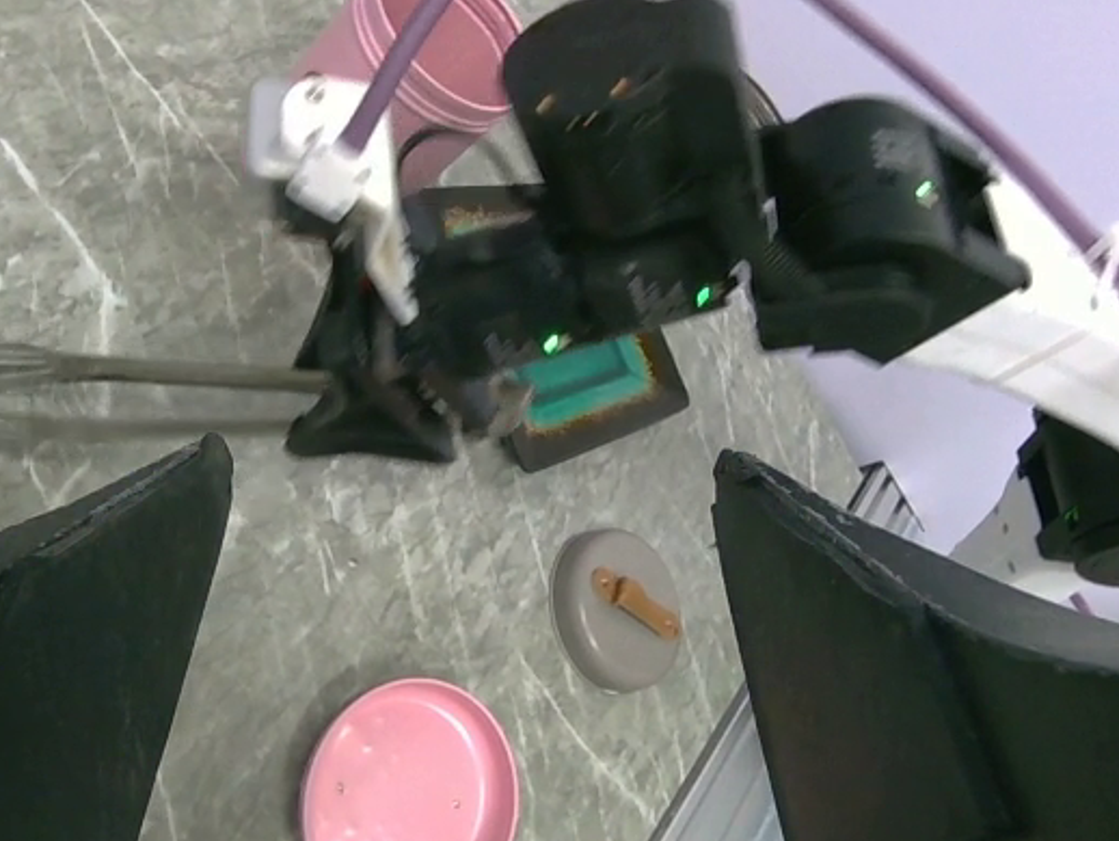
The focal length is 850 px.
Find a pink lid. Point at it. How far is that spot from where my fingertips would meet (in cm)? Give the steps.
Where the fingertips would meet: at (469, 465), depth ≈ 14.9 cm
Pink lid: at (411, 785), depth ≈ 42.9 cm
Ahead = object depth - fingertip depth = 42.9 - 14.9 = 28.0 cm
Right of the fingertips ≈ -4.1 cm
Down from the fingertips ≈ 19.7 cm
Straight-line distance = √(ahead² + right² + down²) = √(28.0² + (-4.1)² + 19.7²) = 34.5 cm
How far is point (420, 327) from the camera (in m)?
0.297
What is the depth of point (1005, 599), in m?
0.083
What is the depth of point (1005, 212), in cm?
29.1
